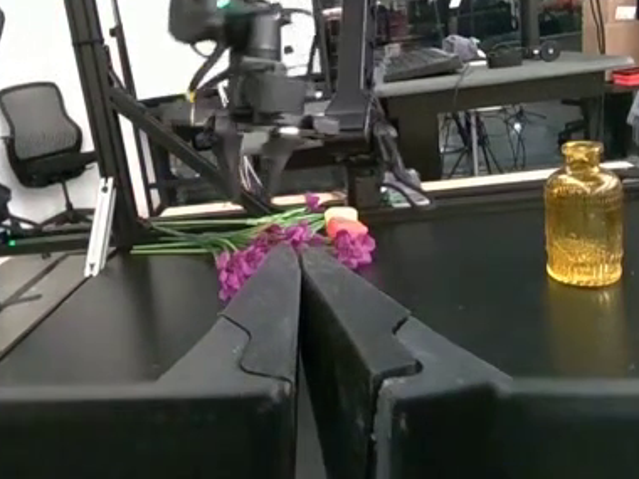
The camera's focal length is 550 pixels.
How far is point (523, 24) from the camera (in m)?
1.446
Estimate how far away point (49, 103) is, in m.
3.504
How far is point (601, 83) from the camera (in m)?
1.007
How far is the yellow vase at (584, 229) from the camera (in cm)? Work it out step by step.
Actual size ~ 13.6 cm
Endpoints: (584, 142), (584, 286)
Apparent size = 286 - 142 = 144 px
Distance from the camera = focal length * actual size / apparent size = 550 * 13.6 / 144 = 51.9 cm
